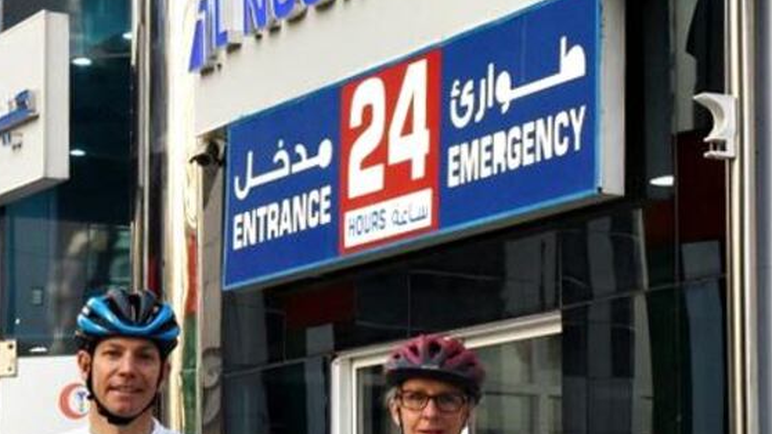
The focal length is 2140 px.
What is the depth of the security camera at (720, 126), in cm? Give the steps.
Opposite edges: (716, 92), (716, 160)
Real span ≈ 25.0 cm
Span in pixels = 160 − 92 = 68 px
Distance = focal length × real span / span in pixels = 2140 × 25.0 / 68 = 786.8 cm
